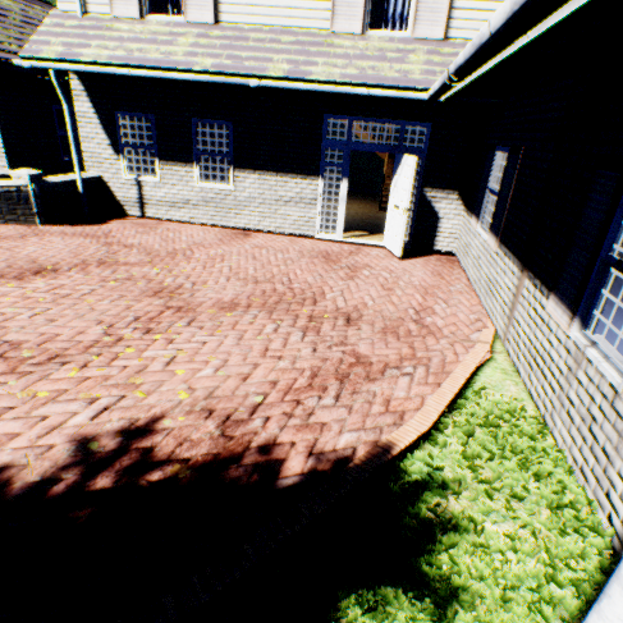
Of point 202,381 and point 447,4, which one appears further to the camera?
point 447,4

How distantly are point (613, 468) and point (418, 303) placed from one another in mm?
4481

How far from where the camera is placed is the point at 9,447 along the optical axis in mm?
3212

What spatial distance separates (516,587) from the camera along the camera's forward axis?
2.47 meters

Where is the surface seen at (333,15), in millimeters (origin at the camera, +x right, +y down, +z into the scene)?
(487, -6248, 9076)

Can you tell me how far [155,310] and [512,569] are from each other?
16.9 feet

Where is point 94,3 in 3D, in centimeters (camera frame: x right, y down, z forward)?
(-492, -697, 997)

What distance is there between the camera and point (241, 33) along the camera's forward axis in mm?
9427

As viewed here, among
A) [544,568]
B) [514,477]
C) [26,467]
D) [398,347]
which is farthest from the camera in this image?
[398,347]

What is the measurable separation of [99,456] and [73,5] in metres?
11.3

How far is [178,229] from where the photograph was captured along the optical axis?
1085 centimetres

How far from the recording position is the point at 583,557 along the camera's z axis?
2740mm

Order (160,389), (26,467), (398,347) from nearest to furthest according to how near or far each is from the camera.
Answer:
1. (26,467)
2. (160,389)
3. (398,347)

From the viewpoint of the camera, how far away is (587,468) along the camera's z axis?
3.29 m

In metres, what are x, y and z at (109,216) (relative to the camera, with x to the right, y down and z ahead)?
(-5.43, -2.51, 11.47)

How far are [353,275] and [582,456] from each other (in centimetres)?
562

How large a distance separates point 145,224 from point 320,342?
25.0 feet

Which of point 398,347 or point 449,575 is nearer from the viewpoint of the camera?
point 449,575

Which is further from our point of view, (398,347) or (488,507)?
(398,347)

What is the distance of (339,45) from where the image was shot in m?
9.05

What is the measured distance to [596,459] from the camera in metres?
3.18

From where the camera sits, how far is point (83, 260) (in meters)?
7.66

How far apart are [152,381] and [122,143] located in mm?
9063
